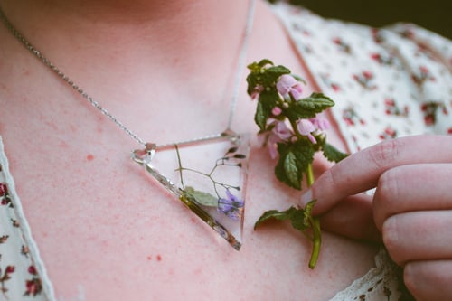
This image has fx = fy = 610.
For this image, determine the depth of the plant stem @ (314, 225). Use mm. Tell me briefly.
Close to 240 millimeters.
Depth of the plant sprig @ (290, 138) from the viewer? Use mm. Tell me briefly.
250 millimeters.
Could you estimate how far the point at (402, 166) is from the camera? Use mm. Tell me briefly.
The depth is 223 millimeters.
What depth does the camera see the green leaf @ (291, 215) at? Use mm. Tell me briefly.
239 millimeters or so.
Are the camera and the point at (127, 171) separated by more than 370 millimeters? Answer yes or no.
no
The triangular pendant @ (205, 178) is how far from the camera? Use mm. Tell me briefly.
About 249 millimeters.
